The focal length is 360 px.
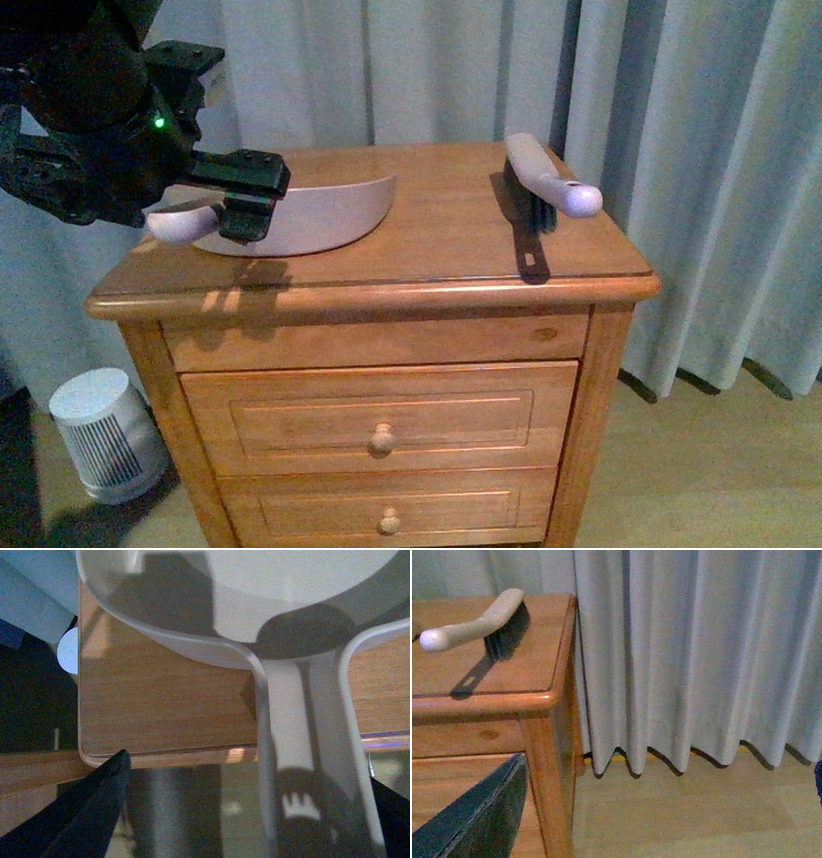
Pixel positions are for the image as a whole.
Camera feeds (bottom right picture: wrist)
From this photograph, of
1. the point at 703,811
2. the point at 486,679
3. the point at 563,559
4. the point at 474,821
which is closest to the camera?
the point at 474,821

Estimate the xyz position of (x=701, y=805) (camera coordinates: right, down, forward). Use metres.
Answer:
(0.228, 0.269, 0.947)

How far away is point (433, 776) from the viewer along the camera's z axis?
1.711ft

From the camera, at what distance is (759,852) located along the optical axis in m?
0.825

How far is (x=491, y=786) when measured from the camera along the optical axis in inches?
3.40

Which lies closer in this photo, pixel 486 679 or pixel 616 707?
pixel 486 679

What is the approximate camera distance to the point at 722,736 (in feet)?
3.229

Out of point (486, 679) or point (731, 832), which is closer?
point (486, 679)

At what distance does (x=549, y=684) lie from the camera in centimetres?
44.9

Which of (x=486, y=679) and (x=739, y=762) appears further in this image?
(x=739, y=762)

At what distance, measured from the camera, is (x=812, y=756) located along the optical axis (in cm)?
101.5

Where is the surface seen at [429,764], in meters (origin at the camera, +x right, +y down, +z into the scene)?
(-0.259, 0.083, 0.509)

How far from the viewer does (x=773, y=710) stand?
0.944 metres

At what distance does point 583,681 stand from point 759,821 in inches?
22.52

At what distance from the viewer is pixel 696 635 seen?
764mm

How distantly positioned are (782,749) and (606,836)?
54.0cm

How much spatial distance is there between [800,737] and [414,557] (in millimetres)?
1086

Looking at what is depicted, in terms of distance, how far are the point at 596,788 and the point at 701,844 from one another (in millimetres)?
323

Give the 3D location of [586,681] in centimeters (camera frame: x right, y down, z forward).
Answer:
(-7.3, -5.4, 86.2)

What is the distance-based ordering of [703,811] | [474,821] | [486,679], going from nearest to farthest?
[474,821] < [486,679] < [703,811]

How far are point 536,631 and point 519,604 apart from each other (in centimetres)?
4.9

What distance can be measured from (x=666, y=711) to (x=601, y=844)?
1.226 ft

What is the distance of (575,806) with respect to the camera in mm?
966
